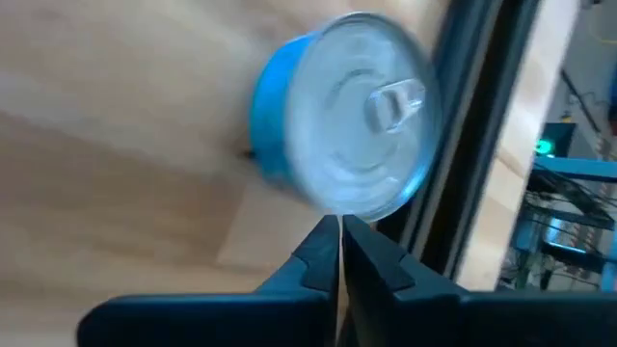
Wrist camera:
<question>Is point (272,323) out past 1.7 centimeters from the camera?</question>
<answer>yes</answer>
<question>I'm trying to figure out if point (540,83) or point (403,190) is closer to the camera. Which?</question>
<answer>point (403,190)</answer>
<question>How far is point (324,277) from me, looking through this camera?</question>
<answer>6.4 centimeters</answer>
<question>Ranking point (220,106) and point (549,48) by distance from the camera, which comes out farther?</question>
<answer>point (549,48)</answer>
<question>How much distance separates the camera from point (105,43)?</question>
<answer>10.5 centimeters</answer>
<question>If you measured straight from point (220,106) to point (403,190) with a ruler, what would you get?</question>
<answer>9.6 centimeters</answer>
